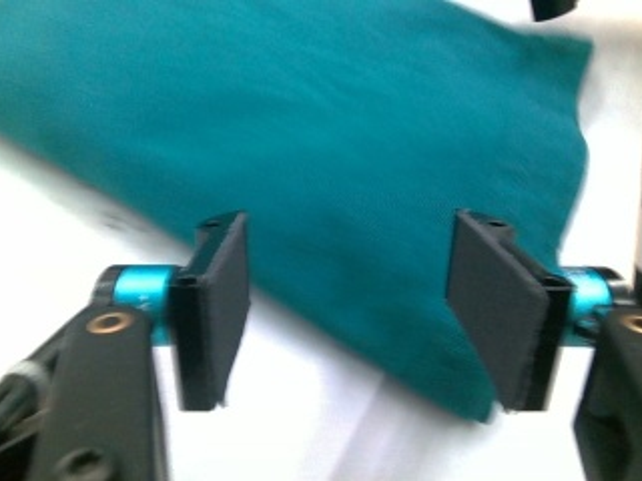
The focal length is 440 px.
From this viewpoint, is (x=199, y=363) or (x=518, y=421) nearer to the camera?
(x=199, y=363)

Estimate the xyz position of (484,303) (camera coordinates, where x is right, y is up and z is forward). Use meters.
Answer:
(0.035, -0.013, 0.093)

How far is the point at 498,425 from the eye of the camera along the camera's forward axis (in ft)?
0.47

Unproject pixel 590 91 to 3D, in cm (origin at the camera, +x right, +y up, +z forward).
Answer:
(14.6, 8.1, 23.8)

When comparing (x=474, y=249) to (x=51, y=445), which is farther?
(x=474, y=249)

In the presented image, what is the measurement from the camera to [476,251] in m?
0.10

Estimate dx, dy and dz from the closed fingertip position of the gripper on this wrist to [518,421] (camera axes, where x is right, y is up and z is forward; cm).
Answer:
(5.8, -5.8, 3.2)

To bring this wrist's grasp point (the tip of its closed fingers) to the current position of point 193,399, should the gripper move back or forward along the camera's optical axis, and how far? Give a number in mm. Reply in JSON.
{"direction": "back", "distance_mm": 37}

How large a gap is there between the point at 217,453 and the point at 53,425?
0.09 m

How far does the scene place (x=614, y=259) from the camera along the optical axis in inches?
7.03

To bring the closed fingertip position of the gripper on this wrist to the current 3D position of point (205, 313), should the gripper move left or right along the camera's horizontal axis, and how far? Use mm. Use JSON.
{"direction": "left", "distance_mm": 26}

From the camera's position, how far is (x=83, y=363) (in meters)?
0.05

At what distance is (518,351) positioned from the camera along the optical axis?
0.259 feet

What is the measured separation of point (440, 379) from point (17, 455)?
12.1 centimetres

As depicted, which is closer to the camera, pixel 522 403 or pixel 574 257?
pixel 522 403

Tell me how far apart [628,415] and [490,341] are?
3.2 cm

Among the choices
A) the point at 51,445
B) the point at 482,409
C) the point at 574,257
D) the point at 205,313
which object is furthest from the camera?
the point at 574,257

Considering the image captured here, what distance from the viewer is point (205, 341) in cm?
7.2

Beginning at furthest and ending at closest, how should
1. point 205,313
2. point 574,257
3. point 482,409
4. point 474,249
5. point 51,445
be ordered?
point 574,257
point 482,409
point 474,249
point 205,313
point 51,445

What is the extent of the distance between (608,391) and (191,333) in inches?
2.57

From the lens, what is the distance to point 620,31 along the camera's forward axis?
10.69 inches

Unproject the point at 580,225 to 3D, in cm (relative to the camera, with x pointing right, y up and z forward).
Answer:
(11.0, 0.6, 18.7)

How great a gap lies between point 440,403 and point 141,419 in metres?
0.12

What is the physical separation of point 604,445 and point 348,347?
0.297ft

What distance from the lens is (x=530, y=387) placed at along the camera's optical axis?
0.08 meters

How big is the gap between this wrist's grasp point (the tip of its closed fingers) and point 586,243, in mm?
125

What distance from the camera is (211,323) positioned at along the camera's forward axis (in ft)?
0.24
